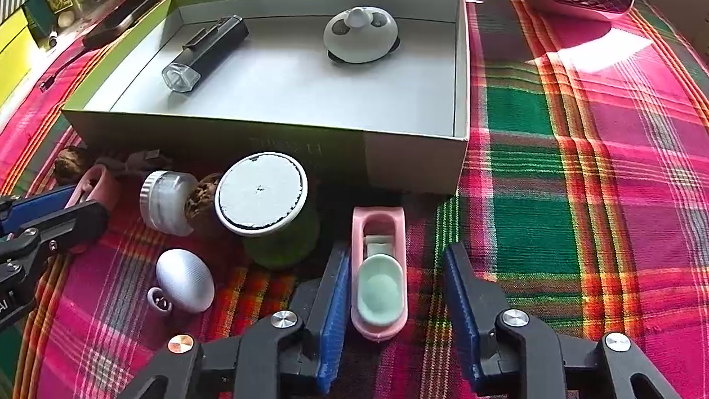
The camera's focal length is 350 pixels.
1. Someone faces the lens and wants the white round gadget. Starting from the black flashlight, which way should they reach, their right or left?
left
2. After applying np.flipud to the image, which would appear lower, the white cap at 268,211 or the black flashlight?
the black flashlight
3. In which direction, leftward or rightward from the camera, would a sideways sweep of the black flashlight bring it into contact with the white round gadget?
rightward
4. With columns numbered from the left edge, is the column shift that would bring the white jar to the centre positive or negative?
positive
5. Tapping the white jar on its right edge sends it which way, toward the centre or away from the centre of the image?
away from the centre
